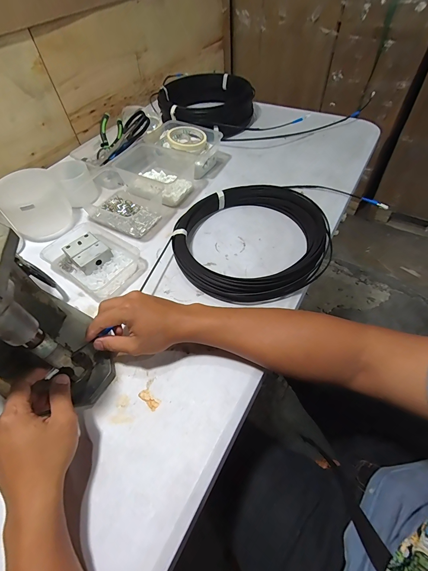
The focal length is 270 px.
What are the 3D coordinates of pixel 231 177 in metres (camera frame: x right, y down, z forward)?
(0.043, -0.267, 0.674)

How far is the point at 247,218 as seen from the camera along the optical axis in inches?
23.05

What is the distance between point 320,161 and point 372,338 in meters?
0.536

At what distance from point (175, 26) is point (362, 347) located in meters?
1.358

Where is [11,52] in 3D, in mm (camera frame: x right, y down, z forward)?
(-511, -587, 686)

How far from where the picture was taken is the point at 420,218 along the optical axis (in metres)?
1.437

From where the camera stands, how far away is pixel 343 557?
340 millimetres

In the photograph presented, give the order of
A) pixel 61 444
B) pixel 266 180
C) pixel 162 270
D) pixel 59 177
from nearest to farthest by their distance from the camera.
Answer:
1. pixel 61 444
2. pixel 162 270
3. pixel 59 177
4. pixel 266 180

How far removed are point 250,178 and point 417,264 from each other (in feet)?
3.712

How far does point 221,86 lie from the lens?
87.5 cm

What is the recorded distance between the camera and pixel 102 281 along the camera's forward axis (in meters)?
0.508

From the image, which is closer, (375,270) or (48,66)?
(48,66)

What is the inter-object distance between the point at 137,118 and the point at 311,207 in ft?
1.542

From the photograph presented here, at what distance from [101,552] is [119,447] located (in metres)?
0.095

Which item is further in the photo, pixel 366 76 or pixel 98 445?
pixel 366 76

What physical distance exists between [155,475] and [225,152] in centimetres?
72.8

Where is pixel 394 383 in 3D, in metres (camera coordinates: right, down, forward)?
(0.197, 0.106, 0.297)

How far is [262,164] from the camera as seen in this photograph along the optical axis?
69.4 centimetres

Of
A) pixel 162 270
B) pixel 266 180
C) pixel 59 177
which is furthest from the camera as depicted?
pixel 266 180

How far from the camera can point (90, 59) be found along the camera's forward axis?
852 mm

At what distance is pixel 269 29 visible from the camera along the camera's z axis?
3.954 ft

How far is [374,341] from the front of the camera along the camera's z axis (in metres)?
0.318

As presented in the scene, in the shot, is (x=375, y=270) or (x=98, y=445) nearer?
(x=98, y=445)
